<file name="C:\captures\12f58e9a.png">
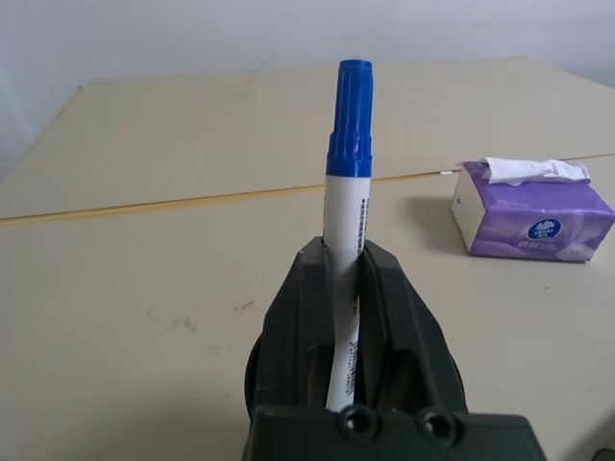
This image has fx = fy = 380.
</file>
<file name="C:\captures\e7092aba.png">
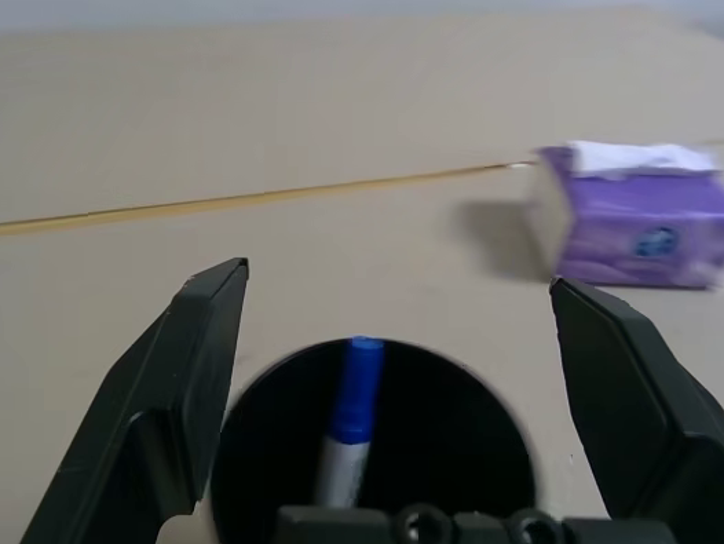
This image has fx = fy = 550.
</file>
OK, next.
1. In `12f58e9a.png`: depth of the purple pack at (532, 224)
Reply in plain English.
The z-distance from the camera to the purple pack at (532, 224) is 35.0cm.
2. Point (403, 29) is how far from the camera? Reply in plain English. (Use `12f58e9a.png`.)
The depth of point (403, 29) is 104.0cm.
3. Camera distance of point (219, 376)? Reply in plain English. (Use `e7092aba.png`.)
The picture puts point (219, 376) at a depth of 10.7cm.
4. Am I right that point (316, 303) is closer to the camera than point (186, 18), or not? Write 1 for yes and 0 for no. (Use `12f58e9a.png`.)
1
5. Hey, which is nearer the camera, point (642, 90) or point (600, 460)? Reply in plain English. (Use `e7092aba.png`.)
Of point (642, 90) and point (600, 460), the camera is closer to point (600, 460).
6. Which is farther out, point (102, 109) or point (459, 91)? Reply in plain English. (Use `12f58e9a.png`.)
In terms of distance to the camera, between point (102, 109) and point (459, 91) the larger belongs to point (459, 91).
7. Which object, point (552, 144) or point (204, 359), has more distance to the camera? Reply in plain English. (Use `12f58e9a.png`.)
Looking at point (552, 144) and point (204, 359), the one further back is point (552, 144).
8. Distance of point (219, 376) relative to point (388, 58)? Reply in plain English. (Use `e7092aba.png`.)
The real-world distance between point (388, 58) and point (219, 376) is approximately 73.8cm.
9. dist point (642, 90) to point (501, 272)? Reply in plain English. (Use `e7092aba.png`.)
distance from point (642, 90) to point (501, 272) is roughly 47.6cm
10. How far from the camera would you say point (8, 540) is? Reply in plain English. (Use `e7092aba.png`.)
The picture puts point (8, 540) at a depth of 23.7cm.
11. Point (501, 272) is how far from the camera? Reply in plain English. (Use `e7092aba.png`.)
Point (501, 272) has a depth from the camera of 39.7cm.
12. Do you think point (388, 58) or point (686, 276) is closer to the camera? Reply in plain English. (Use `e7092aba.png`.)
Of point (388, 58) and point (686, 276), the camera is closer to point (686, 276).
